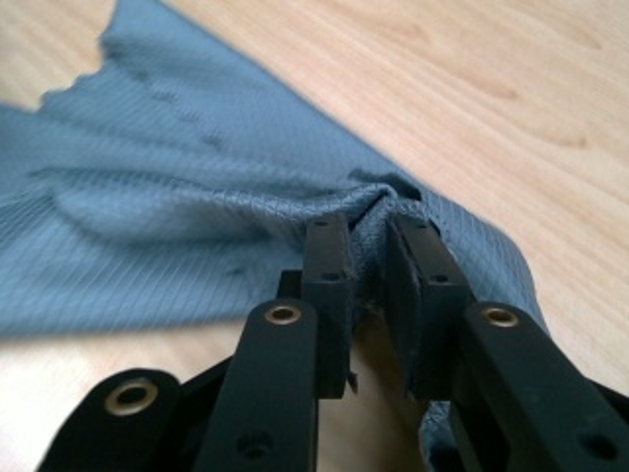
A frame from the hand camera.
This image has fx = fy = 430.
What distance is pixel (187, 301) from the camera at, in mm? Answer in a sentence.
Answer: In this image, the depth of pixel (187, 301) is roughly 104 mm.
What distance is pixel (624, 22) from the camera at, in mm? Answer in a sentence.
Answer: In this image, the depth of pixel (624, 22) is roughly 198 mm.
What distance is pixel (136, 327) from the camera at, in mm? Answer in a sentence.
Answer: In this image, the depth of pixel (136, 327) is roughly 104 mm.
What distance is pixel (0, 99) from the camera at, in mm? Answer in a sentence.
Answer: In this image, the depth of pixel (0, 99) is roughly 155 mm.
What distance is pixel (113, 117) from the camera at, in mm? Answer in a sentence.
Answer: In this image, the depth of pixel (113, 117) is roughly 145 mm.
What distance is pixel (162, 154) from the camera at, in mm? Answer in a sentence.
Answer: In this image, the depth of pixel (162, 154) is roughly 131 mm.
